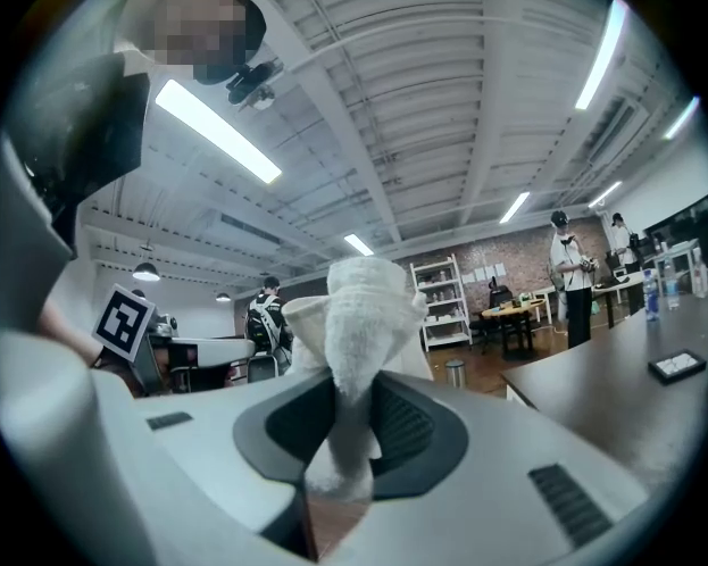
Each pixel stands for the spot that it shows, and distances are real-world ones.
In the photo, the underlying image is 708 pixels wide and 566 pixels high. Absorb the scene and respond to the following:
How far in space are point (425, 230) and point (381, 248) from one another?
4.418ft

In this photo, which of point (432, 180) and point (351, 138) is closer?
point (351, 138)

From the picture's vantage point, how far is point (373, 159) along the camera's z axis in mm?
2010

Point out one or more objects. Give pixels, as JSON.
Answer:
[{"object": "white cloth", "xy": [361, 315]}]

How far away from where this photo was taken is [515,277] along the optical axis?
3.352m

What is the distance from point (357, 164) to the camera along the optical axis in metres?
1.710

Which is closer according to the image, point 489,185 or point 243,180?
point 243,180

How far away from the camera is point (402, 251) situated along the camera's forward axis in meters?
4.523

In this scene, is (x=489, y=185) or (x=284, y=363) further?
(x=489, y=185)

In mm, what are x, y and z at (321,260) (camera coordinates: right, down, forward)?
(-996, -668, 5105)

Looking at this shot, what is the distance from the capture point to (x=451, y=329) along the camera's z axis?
385.5 centimetres

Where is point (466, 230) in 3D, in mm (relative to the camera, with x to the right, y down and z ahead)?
(2970, -1388, 3949)

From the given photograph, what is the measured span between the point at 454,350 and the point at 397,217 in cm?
311.6

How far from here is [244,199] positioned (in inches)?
89.62

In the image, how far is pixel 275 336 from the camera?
1548 millimetres

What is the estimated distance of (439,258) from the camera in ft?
13.792

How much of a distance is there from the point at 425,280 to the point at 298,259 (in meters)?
3.607

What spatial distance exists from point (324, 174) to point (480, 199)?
3.336 metres
